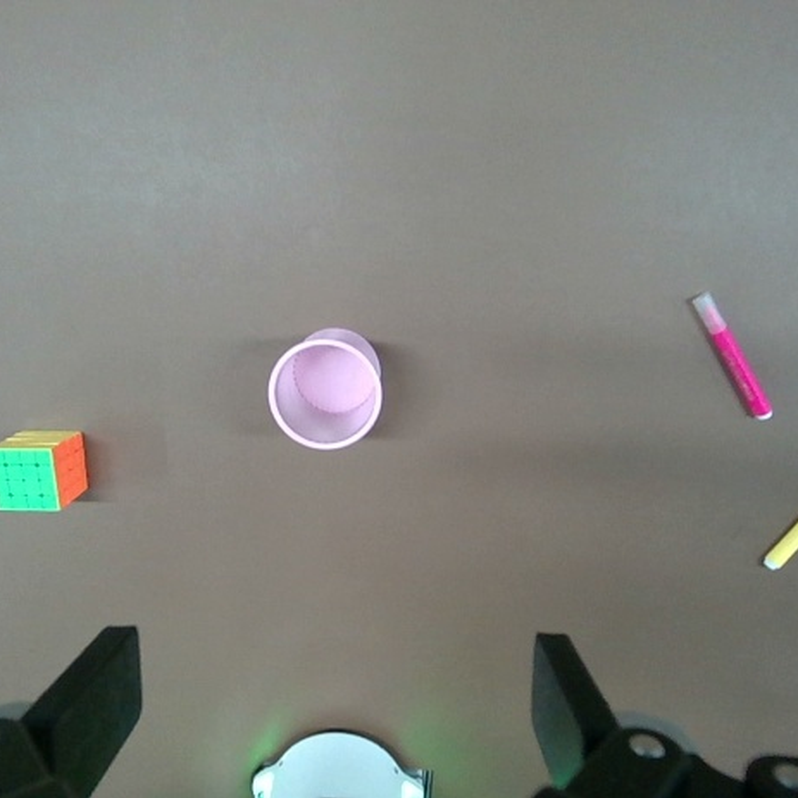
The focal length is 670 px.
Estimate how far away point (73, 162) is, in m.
0.583
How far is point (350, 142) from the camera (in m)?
0.572
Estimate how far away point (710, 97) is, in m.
0.552
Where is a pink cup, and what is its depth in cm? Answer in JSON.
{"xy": [326, 380], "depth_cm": 61.6}
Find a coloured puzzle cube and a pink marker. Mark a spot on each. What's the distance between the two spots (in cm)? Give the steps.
Coloured puzzle cube: at (38, 466), depth ~ 59.5 cm
Pink marker: at (736, 362), depth ~ 59.9 cm
Offset across the image ~ 63.4 cm
Depth offset = 59.9 - 59.5 = 0.4 cm
Distance = sqrt(offset across the image**2 + depth offset**2) = sqrt(63.4**2 + 0.4**2) = 63.4 cm
